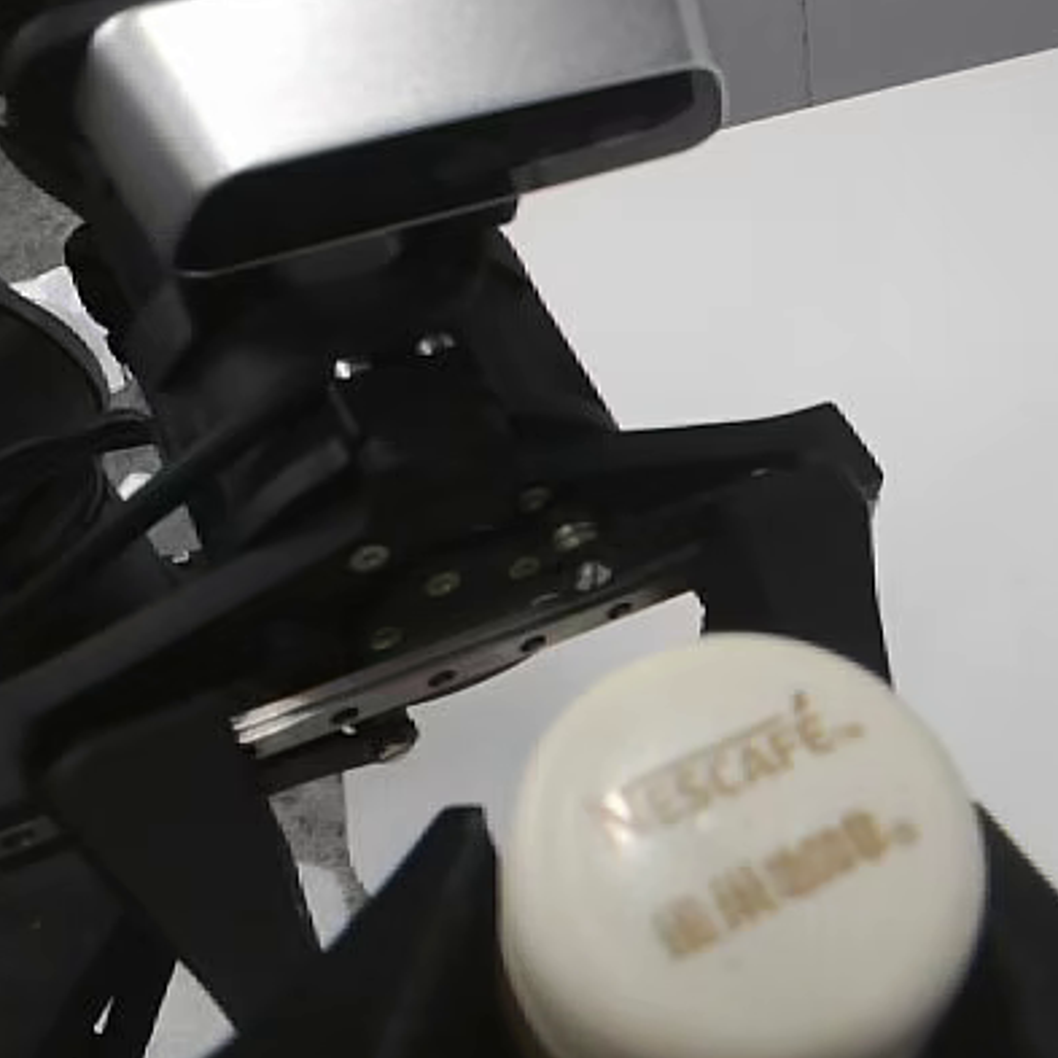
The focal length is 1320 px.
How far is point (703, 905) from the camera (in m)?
0.084
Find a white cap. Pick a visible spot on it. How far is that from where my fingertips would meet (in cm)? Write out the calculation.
Where the fingertips would meet: at (700, 835), depth ≈ 12.1 cm
White cap: at (741, 903), depth ≈ 8.4 cm
Forward = object depth - fingertip depth = 8.4 - 12.1 = -3.7 cm
Right of the fingertips ≈ 0.3 cm
Down from the fingertips ≈ -0.3 cm
Distance = sqrt(forward^2 + right^2 + down^2) = sqrt((-3.7)^2 + 0.3^2 + (-0.3)^2) = 3.7 cm
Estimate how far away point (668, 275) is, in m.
0.730
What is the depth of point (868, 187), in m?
0.752
